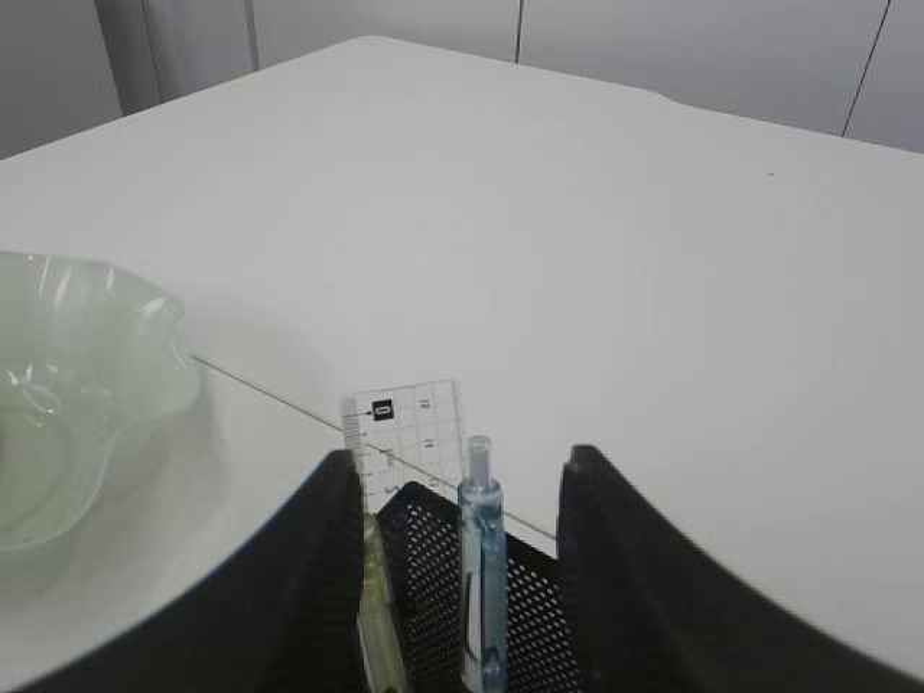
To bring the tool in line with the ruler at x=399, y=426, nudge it left.
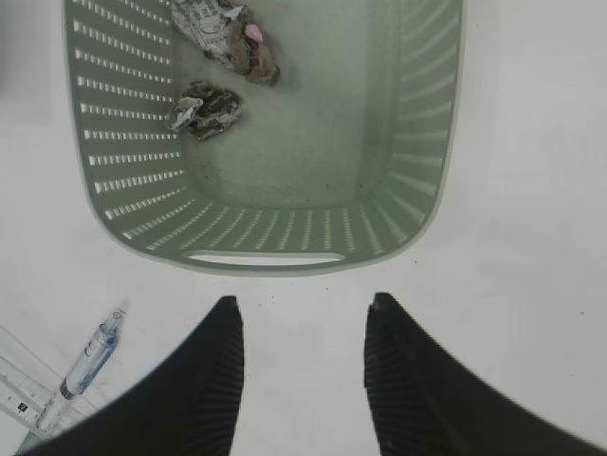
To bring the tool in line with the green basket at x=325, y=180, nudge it right.
